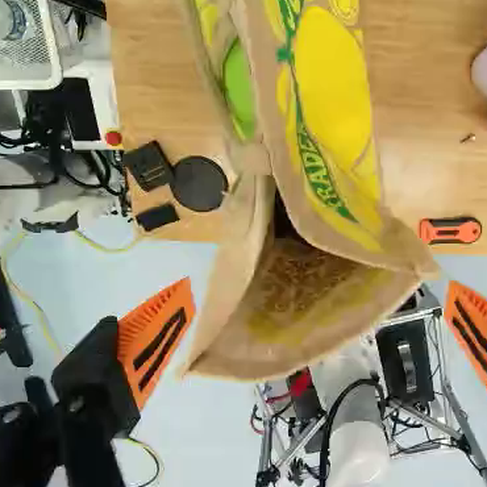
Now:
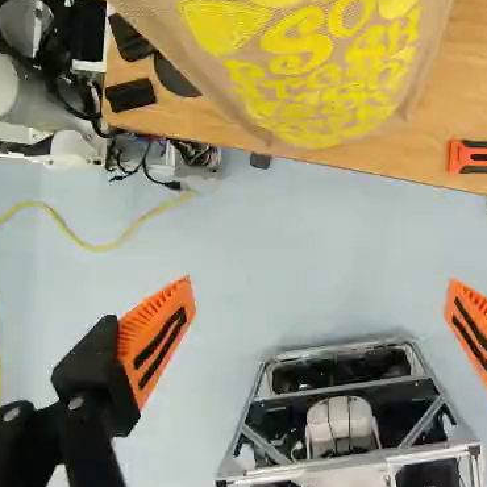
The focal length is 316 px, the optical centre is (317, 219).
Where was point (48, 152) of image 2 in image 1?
[76, 225]
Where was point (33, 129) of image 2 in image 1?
[59, 212]
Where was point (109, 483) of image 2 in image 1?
on the gripper
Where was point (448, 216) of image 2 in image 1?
hidden
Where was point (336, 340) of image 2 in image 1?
hidden
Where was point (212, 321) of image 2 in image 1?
hidden
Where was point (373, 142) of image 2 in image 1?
hidden
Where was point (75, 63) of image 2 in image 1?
[75, 144]
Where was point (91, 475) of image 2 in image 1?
on the gripper
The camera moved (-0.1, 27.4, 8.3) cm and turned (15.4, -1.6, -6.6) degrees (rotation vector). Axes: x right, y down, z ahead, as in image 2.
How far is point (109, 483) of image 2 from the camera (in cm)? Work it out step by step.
Match in image 1: it moves with the camera, so can't triangulate
Estimated depth ≈ 8.3 cm
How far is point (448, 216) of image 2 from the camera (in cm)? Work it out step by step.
Match in image 1: hidden, so can't triangulate
Estimated depth ≈ 114.6 cm
